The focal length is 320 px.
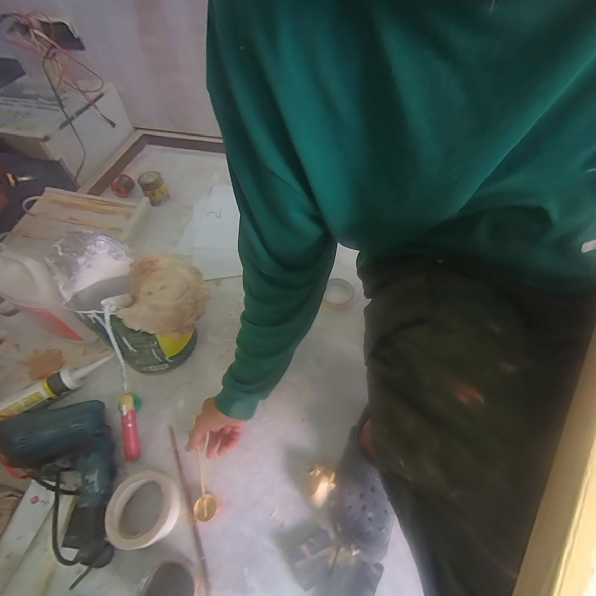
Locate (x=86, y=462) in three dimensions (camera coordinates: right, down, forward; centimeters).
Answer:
(-37.0, 28.8, 55.9)

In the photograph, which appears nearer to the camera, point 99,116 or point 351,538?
point 351,538

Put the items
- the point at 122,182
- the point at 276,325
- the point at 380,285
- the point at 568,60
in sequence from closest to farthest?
the point at 568,60 < the point at 380,285 < the point at 276,325 < the point at 122,182

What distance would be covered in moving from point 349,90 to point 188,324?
1.610ft

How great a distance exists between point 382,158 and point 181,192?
0.969 meters

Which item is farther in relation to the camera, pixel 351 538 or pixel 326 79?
pixel 351 538

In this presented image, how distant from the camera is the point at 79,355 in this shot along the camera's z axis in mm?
727

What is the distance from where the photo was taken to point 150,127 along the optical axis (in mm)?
1197

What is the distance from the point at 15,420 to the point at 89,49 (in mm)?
1134

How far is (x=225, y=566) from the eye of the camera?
51.3 cm

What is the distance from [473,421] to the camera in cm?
22.3

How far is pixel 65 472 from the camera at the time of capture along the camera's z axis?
1.886 feet

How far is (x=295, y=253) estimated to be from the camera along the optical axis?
36.5 centimetres

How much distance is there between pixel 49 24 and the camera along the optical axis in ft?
3.294

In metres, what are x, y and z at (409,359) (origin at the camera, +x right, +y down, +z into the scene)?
(0.099, 0.054, 0.284)

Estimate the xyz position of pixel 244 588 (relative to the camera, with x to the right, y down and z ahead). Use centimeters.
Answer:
(-8.3, 45.0, 49.6)

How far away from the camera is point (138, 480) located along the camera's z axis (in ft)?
1.809

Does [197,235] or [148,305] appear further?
[197,235]

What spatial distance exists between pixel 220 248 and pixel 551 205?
0.788 m

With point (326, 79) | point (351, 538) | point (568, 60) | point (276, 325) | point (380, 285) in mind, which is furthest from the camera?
point (351, 538)

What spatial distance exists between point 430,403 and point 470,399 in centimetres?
3.0

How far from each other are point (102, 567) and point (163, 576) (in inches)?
4.18

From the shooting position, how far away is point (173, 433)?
0.622 metres
